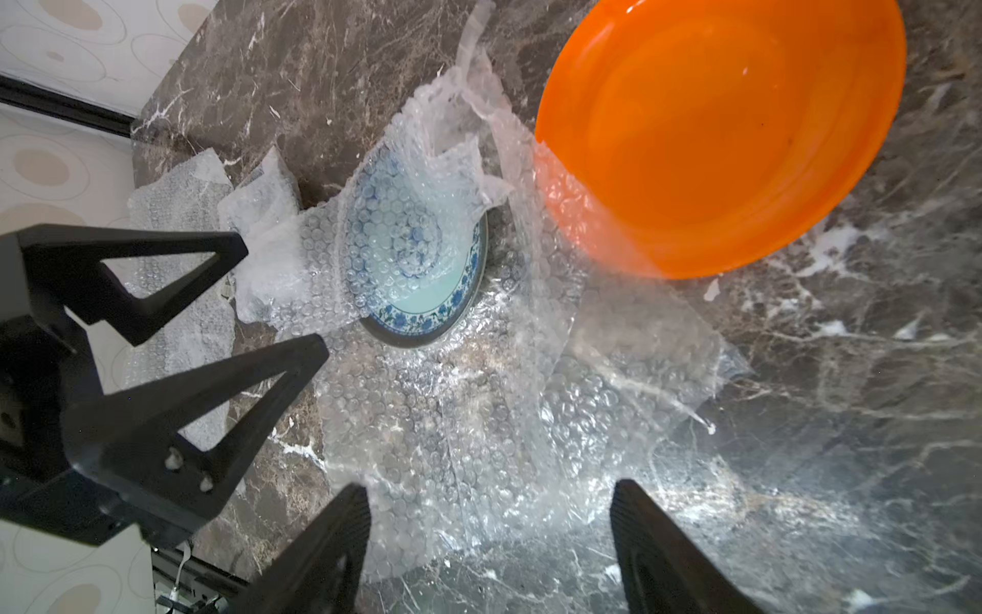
Query: Could you tell me the side and height adjustment to line the gripper up with the orange plate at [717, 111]? Round it. Spell it out.
Result: Right by eleven centimetres, up by nine centimetres.
Query: How far to go forward till I'm level with the orange plate? Round it. Spell it out.
Result: Thirteen centimetres.
